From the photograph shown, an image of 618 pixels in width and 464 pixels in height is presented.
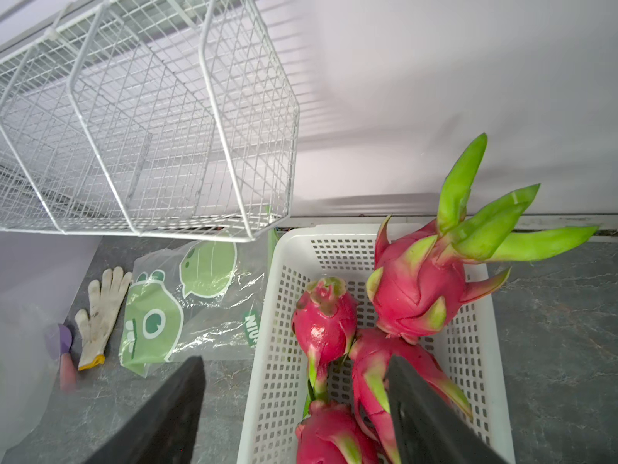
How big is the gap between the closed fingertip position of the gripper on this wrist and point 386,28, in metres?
0.242

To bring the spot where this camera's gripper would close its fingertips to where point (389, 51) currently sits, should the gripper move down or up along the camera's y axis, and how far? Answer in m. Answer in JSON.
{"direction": "up", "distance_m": 0.195}

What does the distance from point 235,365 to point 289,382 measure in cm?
12.4

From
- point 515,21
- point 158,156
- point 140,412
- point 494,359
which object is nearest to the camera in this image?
point 140,412

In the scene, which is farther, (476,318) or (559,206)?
(559,206)

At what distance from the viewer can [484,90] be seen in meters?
0.246

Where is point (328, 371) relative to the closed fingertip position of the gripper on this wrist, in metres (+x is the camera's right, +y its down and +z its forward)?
(0.033, 0.142, 0.294)

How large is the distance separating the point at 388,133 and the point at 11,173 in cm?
79.1

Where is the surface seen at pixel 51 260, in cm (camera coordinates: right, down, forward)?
(-66.9, 7.0, 63.0)

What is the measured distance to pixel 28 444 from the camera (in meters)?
0.516

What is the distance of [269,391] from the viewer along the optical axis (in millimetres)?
338

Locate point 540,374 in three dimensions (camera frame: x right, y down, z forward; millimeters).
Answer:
(276, 159, 335)

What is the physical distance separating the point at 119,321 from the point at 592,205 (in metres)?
0.868

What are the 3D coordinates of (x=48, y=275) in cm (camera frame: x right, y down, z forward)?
(-66.9, 10.3, 62.4)

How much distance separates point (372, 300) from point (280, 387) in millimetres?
178

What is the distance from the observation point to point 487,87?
0.243 meters

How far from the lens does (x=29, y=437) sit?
52.2 cm

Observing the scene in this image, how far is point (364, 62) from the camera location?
9.41 inches

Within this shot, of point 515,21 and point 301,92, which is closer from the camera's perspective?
point 515,21

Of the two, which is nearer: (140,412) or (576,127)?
(140,412)

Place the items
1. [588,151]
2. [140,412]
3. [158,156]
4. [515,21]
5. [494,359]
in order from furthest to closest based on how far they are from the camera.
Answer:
[158,156] > [588,151] > [494,359] > [515,21] > [140,412]

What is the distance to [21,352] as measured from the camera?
0.577m

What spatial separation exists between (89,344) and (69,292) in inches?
8.34

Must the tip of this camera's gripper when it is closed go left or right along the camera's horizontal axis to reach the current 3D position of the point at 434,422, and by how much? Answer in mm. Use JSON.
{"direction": "right", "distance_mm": 37}

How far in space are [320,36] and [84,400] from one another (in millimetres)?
737

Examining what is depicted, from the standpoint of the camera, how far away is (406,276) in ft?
0.866

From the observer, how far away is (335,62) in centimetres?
24.2
